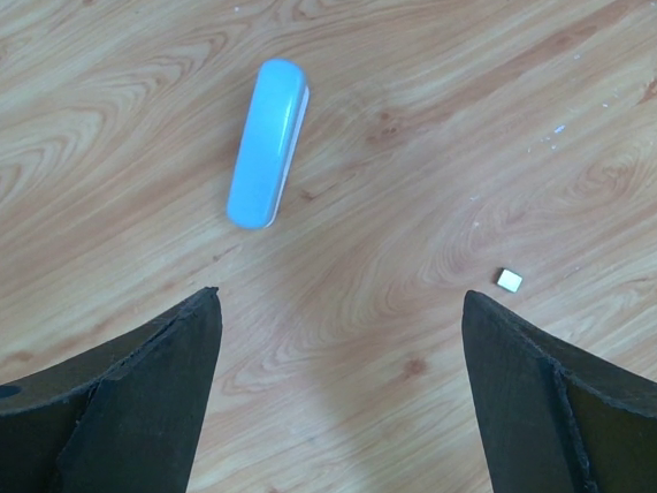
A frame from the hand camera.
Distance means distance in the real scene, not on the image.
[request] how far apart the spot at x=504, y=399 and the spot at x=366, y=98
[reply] about 10.8 inches
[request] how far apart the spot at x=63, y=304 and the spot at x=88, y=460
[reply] about 12.3 inches
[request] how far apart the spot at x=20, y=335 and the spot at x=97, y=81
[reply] about 7.2 inches
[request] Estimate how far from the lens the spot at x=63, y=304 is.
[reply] about 13.7 inches
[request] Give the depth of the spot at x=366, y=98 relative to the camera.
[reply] about 13.7 inches
